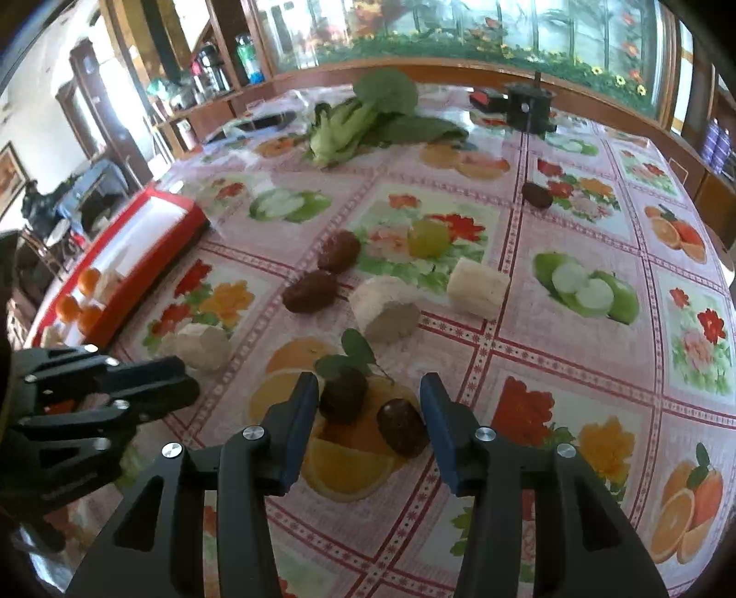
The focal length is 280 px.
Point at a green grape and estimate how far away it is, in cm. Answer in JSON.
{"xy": [428, 235], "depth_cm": 15.8}
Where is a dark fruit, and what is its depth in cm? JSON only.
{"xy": [402, 428], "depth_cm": 11.0}
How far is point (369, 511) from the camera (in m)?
0.099
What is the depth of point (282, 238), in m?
0.201
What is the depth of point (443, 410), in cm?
9.2
